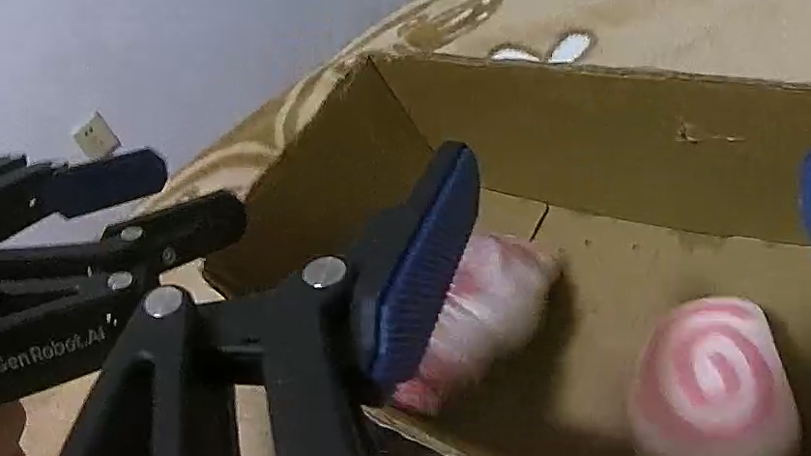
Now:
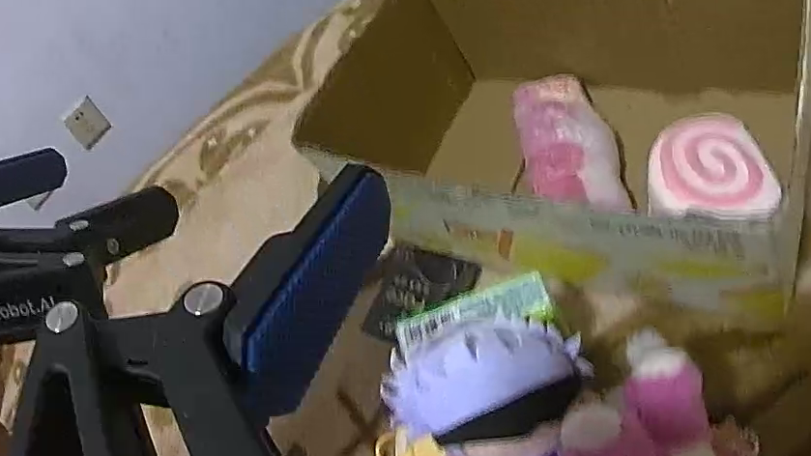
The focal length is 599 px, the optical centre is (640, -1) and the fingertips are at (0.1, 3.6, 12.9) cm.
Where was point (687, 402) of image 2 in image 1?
out of view
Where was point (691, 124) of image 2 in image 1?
[694, 310]
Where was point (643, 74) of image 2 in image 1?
[653, 210]
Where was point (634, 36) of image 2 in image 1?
[643, 165]
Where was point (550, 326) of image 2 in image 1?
out of view
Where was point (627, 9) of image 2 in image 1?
[634, 134]
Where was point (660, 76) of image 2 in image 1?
[675, 215]
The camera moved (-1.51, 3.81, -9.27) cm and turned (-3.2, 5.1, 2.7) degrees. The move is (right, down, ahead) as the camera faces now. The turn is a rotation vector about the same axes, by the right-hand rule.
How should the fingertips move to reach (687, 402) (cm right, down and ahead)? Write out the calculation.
Same point in image 1: out of view, so can't triangulate
Depth by eye ≈ 17.1 cm
Right of the camera ≈ 1.6 cm
Down from the camera ≈ 13.9 cm
Offset = (right, down, depth) - fingertips = (1.6, 13.9, 17.1) - (0.1, 3.6, 12.9) = (1.5, 10.3, 4.2) cm
Between the fingers? no
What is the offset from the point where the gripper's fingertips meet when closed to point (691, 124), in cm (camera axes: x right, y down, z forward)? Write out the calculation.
Same point in image 1: (694, 310)
Lens distortion: too large to triangulate
Depth by eye ≈ 28.8 cm
Right of the camera = (x - centre x) × depth / focal length = (691 - 640) × 28.8 / 599 = 2.5 cm
Down from the camera = (y - centre y) × depth / focal length = (124 - (-1)) × 28.8 / 599 = 6.0 cm
Offset = (right, down, depth) - fingertips = (2.5, 6.0, 28.8) - (0.1, 3.6, 12.9) = (2.4, 2.4, 15.9) cm
Between the fingers? no
